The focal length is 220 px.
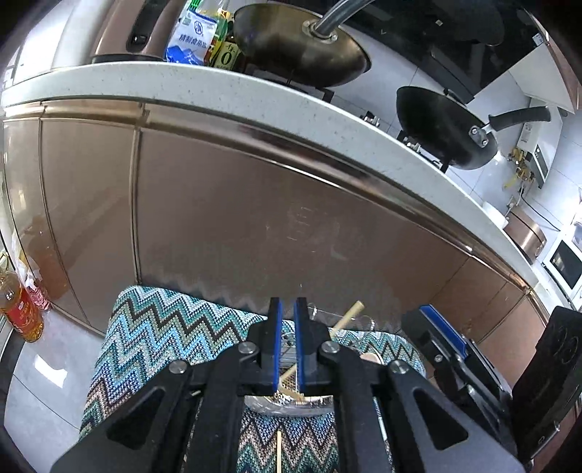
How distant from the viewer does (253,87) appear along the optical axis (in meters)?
0.178

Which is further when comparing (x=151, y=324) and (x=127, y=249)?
(x=127, y=249)

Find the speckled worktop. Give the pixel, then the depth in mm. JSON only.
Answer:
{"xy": [254, 98], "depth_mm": 184}

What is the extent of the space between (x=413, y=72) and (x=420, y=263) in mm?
758

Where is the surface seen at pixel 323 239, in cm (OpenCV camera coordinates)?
(4.8, -0.7, 29.6)

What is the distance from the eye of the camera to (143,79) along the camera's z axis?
156mm

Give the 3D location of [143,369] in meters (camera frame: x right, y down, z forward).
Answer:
(-0.196, 0.169, 0.221)

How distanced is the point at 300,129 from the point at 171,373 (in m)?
0.224

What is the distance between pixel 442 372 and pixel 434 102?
50.9 cm

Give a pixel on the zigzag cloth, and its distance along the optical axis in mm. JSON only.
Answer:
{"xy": [152, 345], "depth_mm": 256}

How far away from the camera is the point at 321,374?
0.070m

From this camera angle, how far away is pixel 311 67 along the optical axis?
13.43 inches

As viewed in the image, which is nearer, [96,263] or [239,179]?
[239,179]

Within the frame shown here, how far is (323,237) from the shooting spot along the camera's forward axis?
0.962ft

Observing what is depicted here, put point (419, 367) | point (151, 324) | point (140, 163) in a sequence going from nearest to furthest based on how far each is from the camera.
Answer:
point (140, 163) < point (151, 324) < point (419, 367)

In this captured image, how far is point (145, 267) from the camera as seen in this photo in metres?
0.324

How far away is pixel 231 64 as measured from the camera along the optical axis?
49.8 cm

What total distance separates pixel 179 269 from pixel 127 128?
8.93 inches

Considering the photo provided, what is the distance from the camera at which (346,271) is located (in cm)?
33.3
